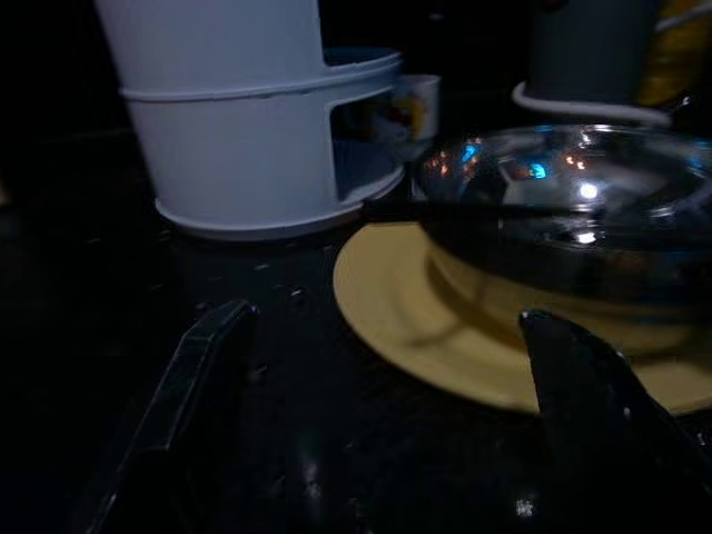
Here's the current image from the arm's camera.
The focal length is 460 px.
Does the white tiered rack at (x=239, y=122) lie farther from the camera than the surface at (x=266, y=513)?
Answer:
yep
Which of the two, the surface at (x=367, y=302) or the surface at (x=347, y=194), is further from the camera?
Answer:
surface at (x=347, y=194)
Measure how far the surface at (x=367, y=302) and the white tiered rack at (x=239, y=122) are from each other. In m, please. Just the number.
Answer:
0.146
